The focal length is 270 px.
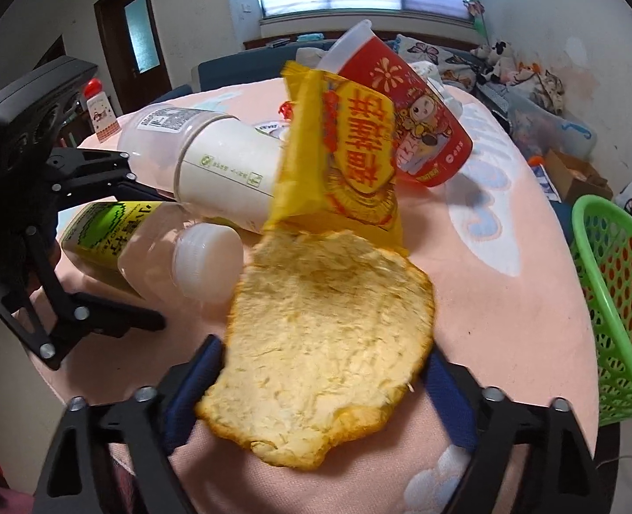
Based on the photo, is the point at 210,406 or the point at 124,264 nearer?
the point at 210,406

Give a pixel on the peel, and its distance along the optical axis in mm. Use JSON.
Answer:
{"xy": [321, 337], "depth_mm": 97}

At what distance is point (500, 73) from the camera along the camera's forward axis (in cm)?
107.7

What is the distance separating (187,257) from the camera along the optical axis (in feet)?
0.37

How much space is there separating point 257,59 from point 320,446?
7.288 feet

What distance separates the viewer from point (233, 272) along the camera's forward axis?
12.5 cm

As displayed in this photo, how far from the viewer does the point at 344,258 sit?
10.6cm

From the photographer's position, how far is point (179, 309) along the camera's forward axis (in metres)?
0.14

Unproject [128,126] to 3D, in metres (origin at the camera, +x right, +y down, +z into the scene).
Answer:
(-0.158, -0.111, 0.167)

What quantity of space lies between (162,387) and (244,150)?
0.12 meters

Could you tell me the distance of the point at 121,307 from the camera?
0.11 m

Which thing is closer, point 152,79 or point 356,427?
point 356,427

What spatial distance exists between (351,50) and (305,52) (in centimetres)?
190.3

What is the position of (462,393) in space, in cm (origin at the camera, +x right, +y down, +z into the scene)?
(4.7, 4.4, 7.0)

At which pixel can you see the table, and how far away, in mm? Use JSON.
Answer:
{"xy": [505, 298], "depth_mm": 125}

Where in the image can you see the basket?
(624, 314)

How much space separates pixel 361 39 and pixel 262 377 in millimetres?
185

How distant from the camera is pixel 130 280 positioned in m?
0.12

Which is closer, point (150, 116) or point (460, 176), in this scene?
point (150, 116)

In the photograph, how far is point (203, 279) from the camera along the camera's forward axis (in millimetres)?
114
